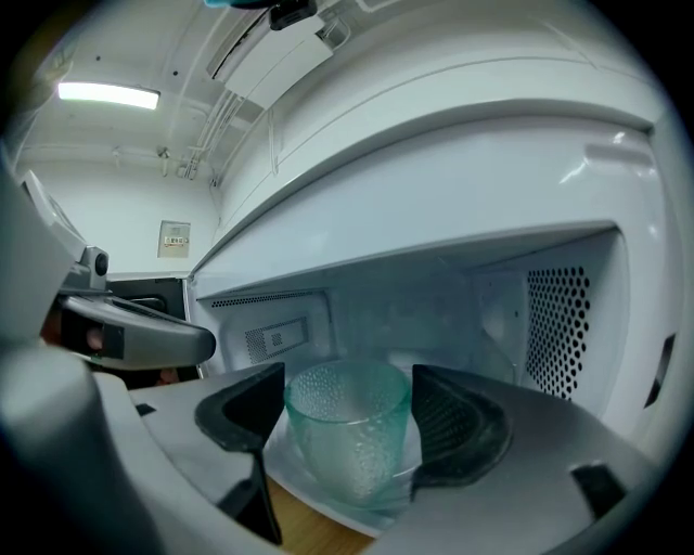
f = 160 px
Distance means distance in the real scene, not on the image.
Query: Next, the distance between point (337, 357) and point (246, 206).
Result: 1948 millimetres
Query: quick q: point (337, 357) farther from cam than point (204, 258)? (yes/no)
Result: Yes
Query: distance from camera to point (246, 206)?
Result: 1586 millimetres
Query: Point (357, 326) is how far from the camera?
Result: 339 millimetres
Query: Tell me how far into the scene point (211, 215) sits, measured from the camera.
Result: 2110 millimetres
